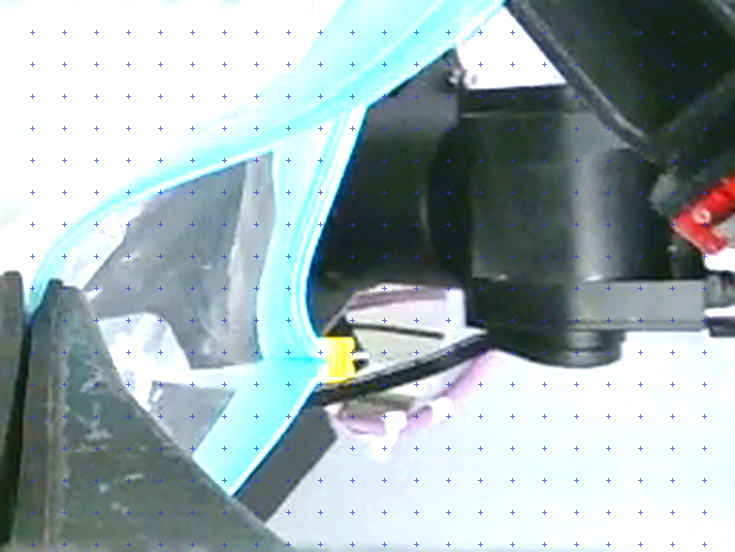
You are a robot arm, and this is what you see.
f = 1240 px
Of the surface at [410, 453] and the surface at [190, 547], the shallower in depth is the surface at [190, 547].
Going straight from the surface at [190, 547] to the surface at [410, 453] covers 18.9 inches.
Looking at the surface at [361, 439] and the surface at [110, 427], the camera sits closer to the surface at [110, 427].
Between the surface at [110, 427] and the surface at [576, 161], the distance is 12.2 inches.
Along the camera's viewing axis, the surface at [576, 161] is 15.4 inches out.
